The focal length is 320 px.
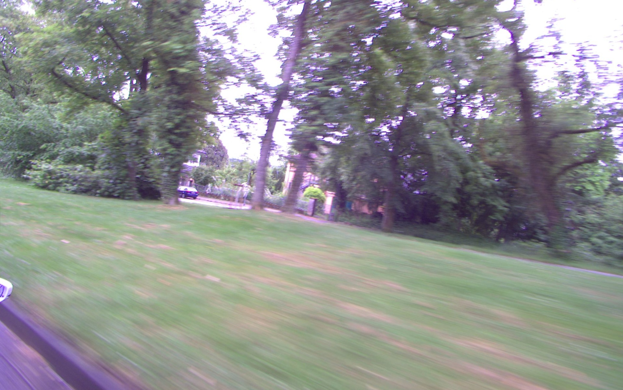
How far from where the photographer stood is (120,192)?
15.7 m

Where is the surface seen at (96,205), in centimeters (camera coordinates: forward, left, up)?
(1131, 764, -7)

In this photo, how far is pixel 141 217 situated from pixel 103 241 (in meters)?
3.13

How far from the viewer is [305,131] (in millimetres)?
11117

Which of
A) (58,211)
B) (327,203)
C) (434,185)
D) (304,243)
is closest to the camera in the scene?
(304,243)

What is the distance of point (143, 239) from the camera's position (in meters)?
6.54

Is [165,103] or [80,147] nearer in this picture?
[165,103]

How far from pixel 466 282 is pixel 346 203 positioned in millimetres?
26279

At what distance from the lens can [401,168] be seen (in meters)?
24.3

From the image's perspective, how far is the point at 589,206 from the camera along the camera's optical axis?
92.7 feet

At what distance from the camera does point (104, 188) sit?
15682 mm

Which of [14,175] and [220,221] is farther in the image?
[14,175]

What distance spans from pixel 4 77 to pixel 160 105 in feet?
85.7

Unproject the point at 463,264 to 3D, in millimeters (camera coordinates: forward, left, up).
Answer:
(6254, -2937, -1136)

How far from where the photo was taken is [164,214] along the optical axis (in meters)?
10.3

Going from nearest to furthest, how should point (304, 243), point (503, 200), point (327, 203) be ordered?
point (304, 243) < point (503, 200) < point (327, 203)

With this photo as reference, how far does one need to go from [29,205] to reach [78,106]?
5545 mm

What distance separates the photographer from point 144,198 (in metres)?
18.2

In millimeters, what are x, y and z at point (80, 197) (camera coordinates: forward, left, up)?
(14935, 10851, 290)

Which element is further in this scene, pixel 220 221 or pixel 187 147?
pixel 187 147

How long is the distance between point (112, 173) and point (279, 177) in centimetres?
3673

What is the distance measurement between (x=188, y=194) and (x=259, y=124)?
2793cm

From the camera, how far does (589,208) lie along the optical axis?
92.9 ft
